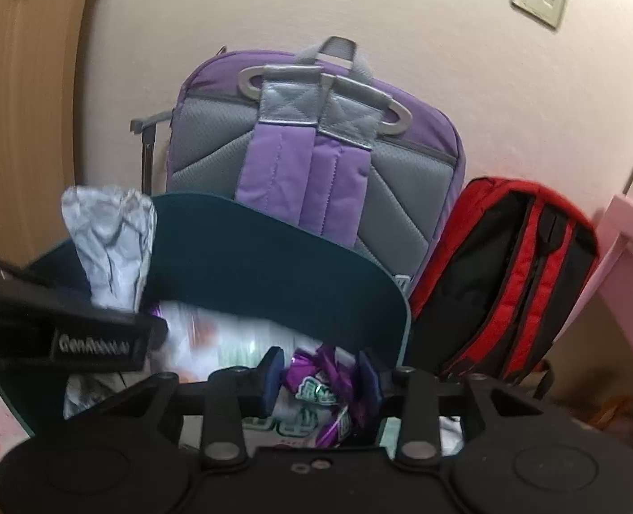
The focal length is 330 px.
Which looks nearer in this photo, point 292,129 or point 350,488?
point 350,488

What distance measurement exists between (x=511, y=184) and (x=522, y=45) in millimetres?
219

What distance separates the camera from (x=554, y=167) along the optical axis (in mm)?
419

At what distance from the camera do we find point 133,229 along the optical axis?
170mm

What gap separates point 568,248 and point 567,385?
49.3 cm

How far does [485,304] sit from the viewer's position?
44.8 cm

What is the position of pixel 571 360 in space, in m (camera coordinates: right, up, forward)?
(0.613, -0.240, 0.598)

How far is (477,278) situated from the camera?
445mm

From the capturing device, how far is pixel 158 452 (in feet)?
0.17

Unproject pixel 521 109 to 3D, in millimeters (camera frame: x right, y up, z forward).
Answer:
(302, 226, 393)

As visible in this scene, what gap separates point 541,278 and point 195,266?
0.47m

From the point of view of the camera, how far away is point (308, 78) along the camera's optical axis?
0.826ft

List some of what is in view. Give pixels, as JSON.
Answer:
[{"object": "wrapper", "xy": [324, 388]}]

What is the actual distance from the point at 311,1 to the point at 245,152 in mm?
290

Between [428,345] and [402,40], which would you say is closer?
[402,40]

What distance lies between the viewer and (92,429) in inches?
2.09

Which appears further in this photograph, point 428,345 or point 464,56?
point 428,345

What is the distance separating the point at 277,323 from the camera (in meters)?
0.31
